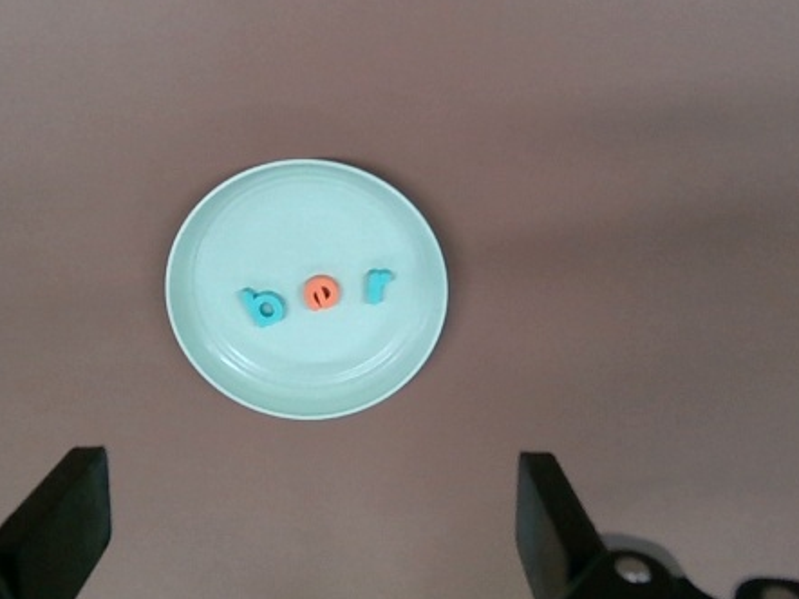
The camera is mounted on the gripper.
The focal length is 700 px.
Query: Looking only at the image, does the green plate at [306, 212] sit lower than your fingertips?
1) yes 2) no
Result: 2
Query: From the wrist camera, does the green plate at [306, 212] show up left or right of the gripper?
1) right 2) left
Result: 2
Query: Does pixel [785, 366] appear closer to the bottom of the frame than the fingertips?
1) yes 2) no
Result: 2
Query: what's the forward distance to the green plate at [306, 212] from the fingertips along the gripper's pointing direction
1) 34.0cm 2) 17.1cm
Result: 1
